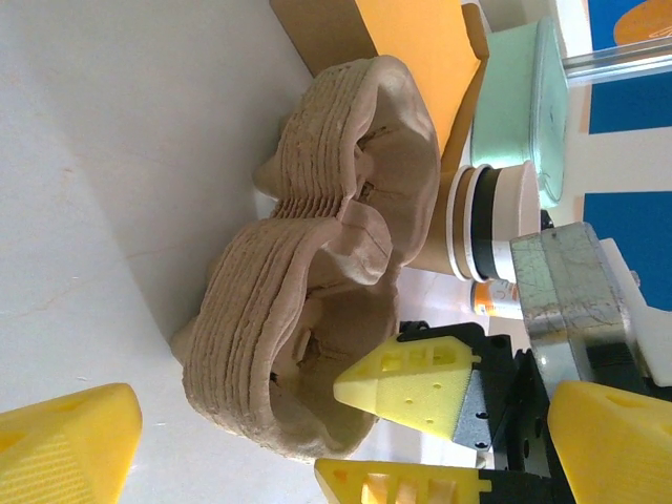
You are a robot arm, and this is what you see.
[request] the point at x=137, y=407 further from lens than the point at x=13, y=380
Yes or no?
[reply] no
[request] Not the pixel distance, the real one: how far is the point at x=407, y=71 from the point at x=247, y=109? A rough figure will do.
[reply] 96 millimetres
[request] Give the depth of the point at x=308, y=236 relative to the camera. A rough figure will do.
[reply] 172 millimetres
